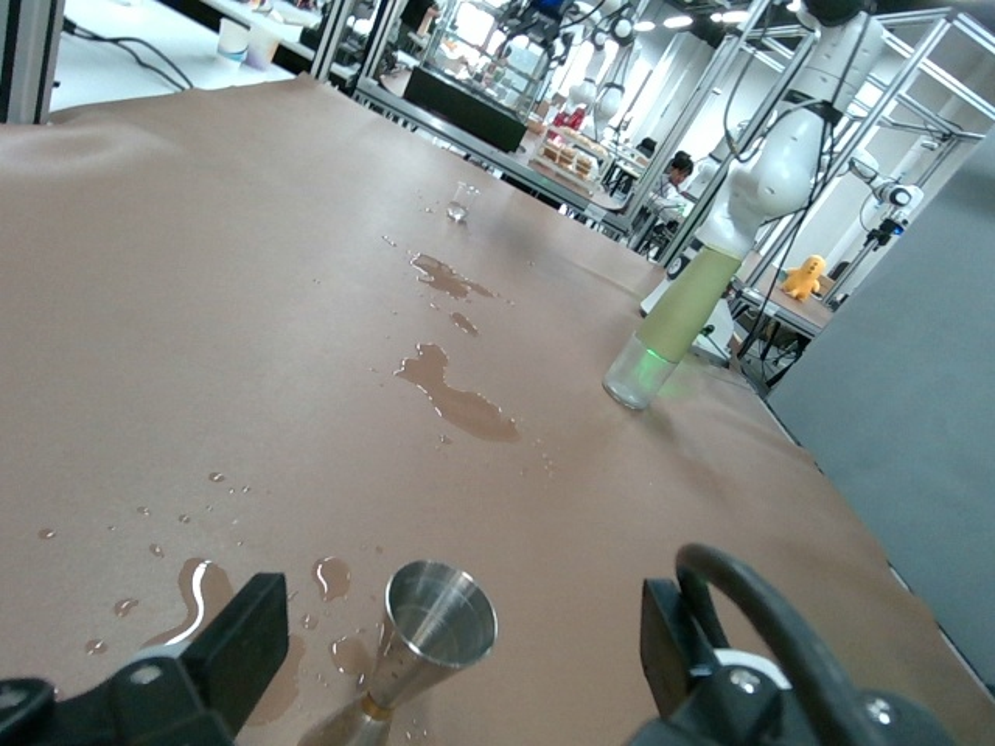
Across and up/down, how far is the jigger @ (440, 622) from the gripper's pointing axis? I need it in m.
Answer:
Left: 0.015 m, then down: 0.044 m.
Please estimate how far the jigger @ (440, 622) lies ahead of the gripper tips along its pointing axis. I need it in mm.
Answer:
Around 77 mm.
